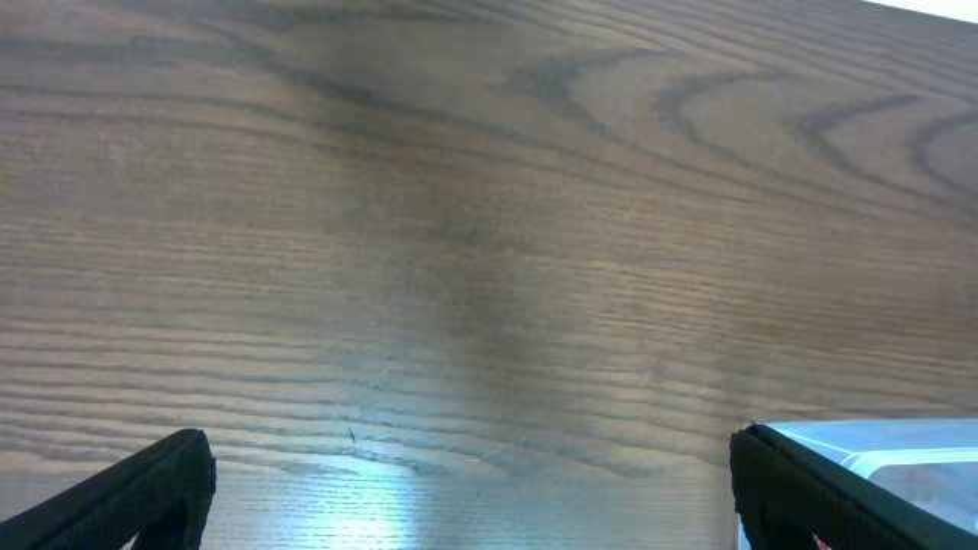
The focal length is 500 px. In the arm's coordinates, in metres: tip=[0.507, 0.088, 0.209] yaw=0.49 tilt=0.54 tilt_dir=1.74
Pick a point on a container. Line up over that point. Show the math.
Container: at (902, 449)
Spot straight below the gripper: (426, 347)
Gap right in the picture: about 0.355 m
Gap up in the picture: about -0.080 m
Picture right, in the arm's axes = (cos(yaw), sin(yaw)) = (cos(0.49), sin(0.49)) = (0.882, 0.471)
Picture up, in the arm's axes = (-sin(yaw), cos(yaw)) = (-0.471, 0.882)
Move = gap right * picture right + gap up * picture up = 0.355 * (0.882, 0.471) + (-0.080) * (-0.471, 0.882) = (0.351, 0.097) m
Goal = tip + move = (0.507, 0.088) + (0.351, 0.097) = (0.858, 0.185) m
Distance to move = sqrt(0.351^2 + 0.097^2) = 0.364 m
Lined up before the move (within 0.02 m)? 0.364 >= 0.02, so no
